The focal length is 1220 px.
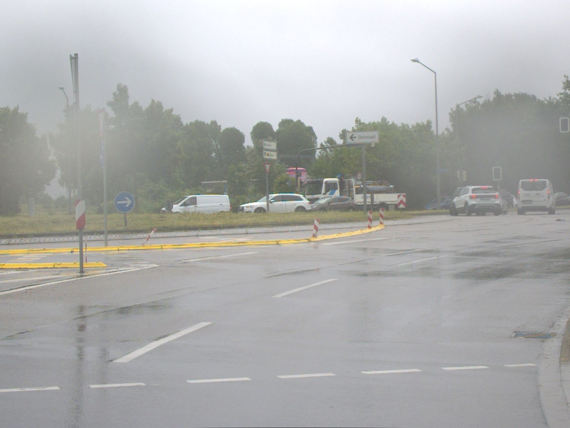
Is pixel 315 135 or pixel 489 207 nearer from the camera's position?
pixel 315 135

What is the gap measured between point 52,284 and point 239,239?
13.0 m

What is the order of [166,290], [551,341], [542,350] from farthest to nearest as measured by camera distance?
[166,290] > [551,341] > [542,350]

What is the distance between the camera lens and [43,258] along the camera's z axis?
2449 centimetres

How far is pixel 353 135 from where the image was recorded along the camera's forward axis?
45.4 metres

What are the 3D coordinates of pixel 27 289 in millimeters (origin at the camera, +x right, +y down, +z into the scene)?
(-3688, 1077, 17539)

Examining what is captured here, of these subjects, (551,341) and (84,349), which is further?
(84,349)

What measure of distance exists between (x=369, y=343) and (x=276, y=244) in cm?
1754

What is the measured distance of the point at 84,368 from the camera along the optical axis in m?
20.9

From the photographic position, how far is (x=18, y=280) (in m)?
18.9

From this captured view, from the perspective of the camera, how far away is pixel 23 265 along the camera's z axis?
21753 millimetres

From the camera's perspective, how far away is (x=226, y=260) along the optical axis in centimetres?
2355

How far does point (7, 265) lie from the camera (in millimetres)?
21881

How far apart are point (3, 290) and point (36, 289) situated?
47cm

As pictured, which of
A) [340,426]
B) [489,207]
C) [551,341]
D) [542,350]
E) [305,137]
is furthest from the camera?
[489,207]

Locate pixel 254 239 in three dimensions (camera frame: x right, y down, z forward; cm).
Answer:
(-77, 65, 3115)

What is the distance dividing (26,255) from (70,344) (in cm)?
545

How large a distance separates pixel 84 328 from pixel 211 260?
331 centimetres

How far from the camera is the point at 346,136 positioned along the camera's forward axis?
45.8m

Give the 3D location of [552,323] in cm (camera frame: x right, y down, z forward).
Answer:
(290, 118, 1322)

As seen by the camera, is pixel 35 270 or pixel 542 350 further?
pixel 35 270

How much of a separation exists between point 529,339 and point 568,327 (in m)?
0.87

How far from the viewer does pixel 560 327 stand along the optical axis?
13139 mm
